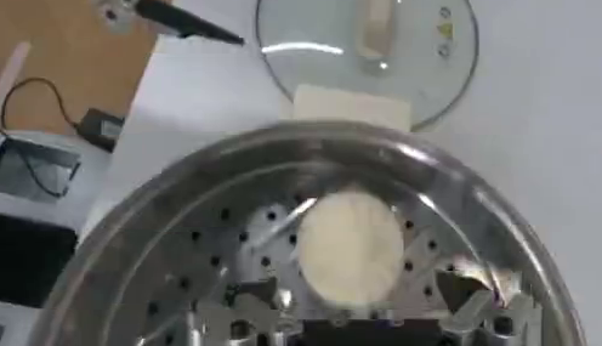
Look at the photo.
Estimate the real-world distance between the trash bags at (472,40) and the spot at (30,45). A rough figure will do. I don't see the trash bags anywhere in the frame.
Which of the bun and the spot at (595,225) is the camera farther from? the spot at (595,225)
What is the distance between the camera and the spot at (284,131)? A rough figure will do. roughly 23 cm
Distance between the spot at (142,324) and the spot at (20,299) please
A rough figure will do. roughly 75 cm
